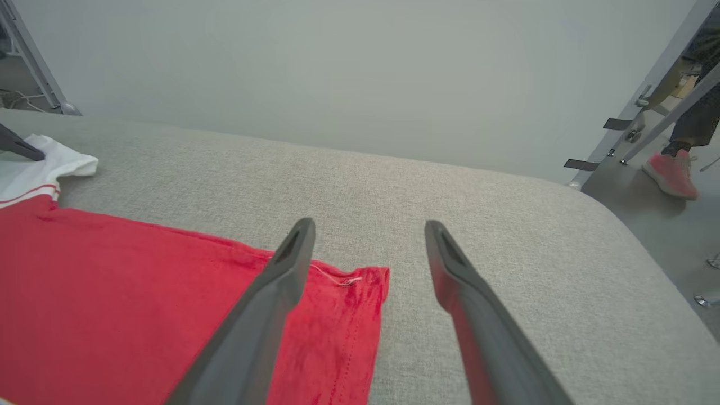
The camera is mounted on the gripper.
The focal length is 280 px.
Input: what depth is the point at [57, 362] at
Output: 0.143 m
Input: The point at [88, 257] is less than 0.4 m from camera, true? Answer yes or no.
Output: yes
